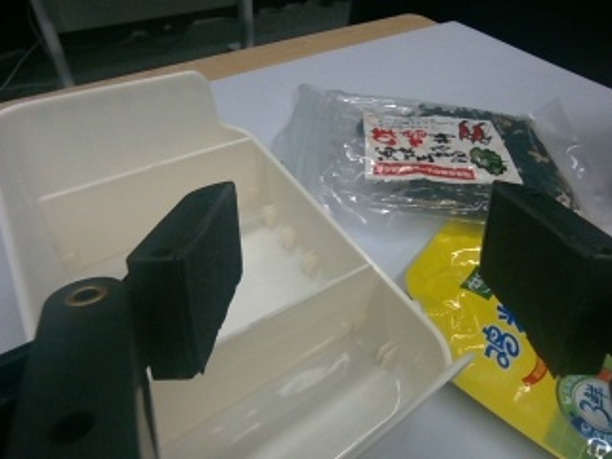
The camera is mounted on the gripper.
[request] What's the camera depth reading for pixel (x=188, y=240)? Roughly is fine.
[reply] about 3 inches
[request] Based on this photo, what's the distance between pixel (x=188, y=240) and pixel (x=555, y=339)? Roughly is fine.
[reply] about 3 inches
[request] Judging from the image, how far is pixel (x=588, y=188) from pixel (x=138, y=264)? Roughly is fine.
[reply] about 16 inches
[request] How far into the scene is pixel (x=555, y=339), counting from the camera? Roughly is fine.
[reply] about 3 inches
